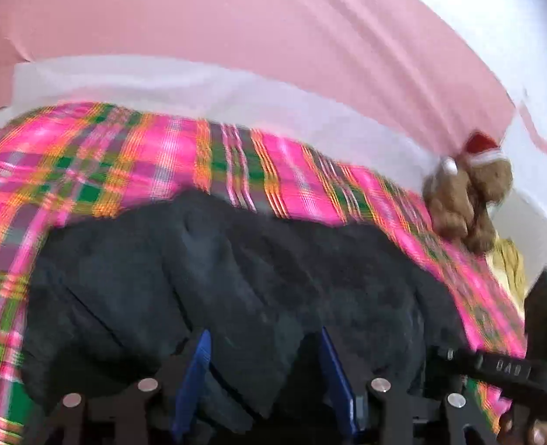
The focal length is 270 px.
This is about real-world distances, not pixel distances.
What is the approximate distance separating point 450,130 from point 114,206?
101.7 centimetres

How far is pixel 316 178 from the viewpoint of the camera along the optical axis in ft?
1.983

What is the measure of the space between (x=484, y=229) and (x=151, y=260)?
1063 millimetres

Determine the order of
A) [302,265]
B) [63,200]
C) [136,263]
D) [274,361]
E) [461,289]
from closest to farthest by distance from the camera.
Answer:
[274,361] < [136,263] < [302,265] < [63,200] < [461,289]

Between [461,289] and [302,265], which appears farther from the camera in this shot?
[461,289]

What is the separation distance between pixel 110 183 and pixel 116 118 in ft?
0.873

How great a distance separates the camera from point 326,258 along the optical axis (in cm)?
20.7

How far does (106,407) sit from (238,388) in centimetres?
7.4

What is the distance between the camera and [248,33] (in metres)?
0.533

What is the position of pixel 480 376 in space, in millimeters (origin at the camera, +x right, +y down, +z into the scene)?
(199, 132, 164)

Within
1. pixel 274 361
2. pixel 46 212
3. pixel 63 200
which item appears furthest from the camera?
pixel 63 200

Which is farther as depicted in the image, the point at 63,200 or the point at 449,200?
the point at 449,200

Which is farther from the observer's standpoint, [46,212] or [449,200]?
[449,200]

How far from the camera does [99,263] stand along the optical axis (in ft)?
0.461

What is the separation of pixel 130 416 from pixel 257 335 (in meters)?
0.092

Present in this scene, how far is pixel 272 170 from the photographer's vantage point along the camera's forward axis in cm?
54.6

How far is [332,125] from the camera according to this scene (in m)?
0.728

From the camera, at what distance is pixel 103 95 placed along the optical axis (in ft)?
1.718

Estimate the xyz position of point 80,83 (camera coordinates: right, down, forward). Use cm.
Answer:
(-47.3, -37.8, 48.2)

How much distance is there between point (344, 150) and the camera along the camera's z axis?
2.571 ft

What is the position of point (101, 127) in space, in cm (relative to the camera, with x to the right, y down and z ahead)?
(-33.6, -20.5, 43.3)

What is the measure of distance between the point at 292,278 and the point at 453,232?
0.756m

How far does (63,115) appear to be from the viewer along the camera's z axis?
423 millimetres
